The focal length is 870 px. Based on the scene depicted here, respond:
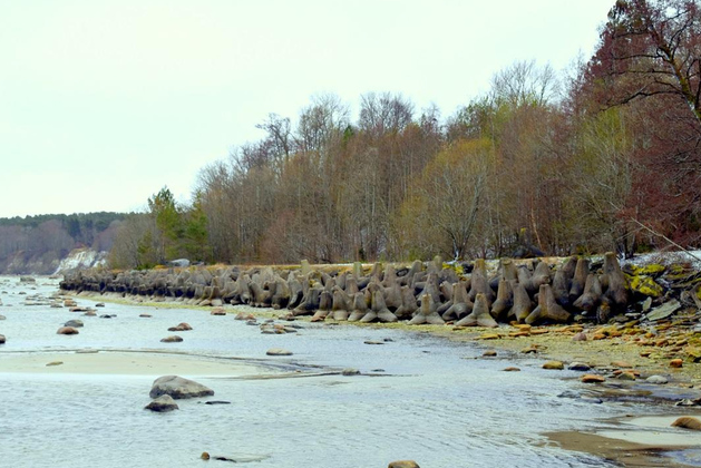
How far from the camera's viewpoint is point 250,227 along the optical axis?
7135 centimetres

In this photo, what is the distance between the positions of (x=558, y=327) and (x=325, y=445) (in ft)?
45.9

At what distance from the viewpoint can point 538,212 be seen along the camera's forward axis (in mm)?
41080

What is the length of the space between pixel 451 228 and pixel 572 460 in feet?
110

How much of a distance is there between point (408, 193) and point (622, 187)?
22.1m

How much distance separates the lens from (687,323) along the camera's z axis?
752 inches

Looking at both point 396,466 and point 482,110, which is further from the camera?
point 482,110

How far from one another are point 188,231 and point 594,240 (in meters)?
47.3

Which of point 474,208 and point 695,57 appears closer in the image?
point 695,57

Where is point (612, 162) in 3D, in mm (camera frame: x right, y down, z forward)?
(9623, -2641, 32066)

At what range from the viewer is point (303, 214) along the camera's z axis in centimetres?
6207

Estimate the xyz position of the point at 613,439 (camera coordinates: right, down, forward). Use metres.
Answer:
(2.52, 1.97, 8.38)

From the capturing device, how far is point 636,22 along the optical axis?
1932 cm

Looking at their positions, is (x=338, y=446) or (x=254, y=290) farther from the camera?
(x=254, y=290)

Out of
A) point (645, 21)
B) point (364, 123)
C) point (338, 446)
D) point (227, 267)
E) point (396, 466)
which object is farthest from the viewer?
point (364, 123)

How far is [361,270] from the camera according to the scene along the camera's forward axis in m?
36.5

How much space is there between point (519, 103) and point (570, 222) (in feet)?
82.5

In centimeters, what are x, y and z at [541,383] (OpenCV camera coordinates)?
(278, 219, 1276)

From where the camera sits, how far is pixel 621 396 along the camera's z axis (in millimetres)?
11412

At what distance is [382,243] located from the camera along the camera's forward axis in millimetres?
55903

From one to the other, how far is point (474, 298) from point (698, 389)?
13.5 metres

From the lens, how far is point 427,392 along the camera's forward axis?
1217 cm

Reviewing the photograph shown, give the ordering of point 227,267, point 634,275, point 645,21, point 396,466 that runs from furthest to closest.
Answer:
1. point 227,267
2. point 634,275
3. point 645,21
4. point 396,466
